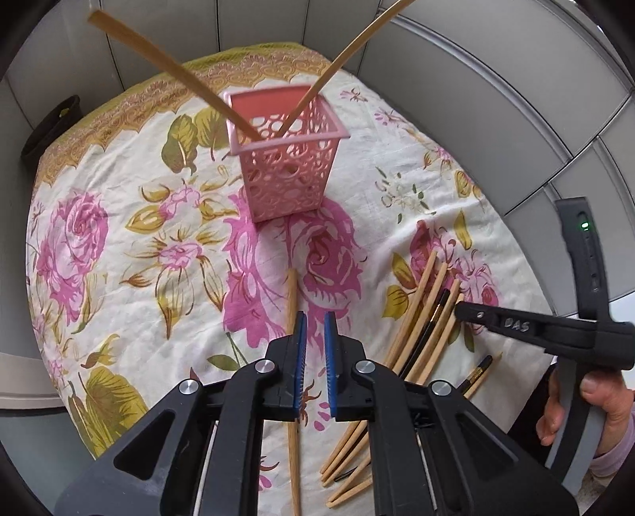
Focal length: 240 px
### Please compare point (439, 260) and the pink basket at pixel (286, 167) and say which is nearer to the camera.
pink basket at pixel (286, 167)

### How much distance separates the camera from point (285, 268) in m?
0.215

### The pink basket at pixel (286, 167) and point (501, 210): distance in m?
0.747

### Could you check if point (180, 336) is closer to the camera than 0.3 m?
yes

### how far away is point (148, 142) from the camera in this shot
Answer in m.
0.240

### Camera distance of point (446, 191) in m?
0.278

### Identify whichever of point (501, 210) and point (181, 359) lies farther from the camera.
point (501, 210)

